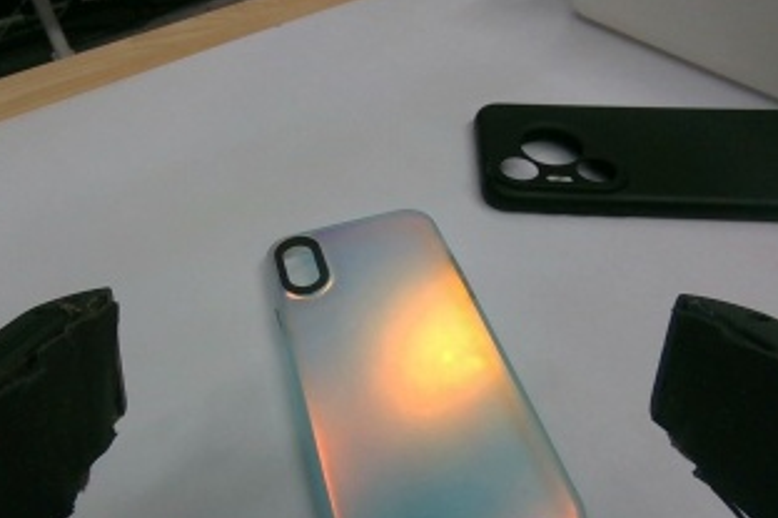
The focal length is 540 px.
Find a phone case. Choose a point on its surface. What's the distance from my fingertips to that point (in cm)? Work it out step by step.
Where the fingertips would meet: pixel (382, 328), depth: about 11.4 cm
Phone case: pixel (447, 501), depth: about 16.8 cm
Forward = object depth - fingertip depth = 16.8 - 11.4 = 5.4 cm
Right of the fingertips: about 2.5 cm
Down from the fingertips: about 5.8 cm
Distance = sqrt(forward^2 + right^2 + down^2) = sqrt(5.4^2 + 2.5^2 + 5.8^2) = 8.3 cm
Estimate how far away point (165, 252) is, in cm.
24.4
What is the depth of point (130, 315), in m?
0.223
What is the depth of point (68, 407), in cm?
7.3
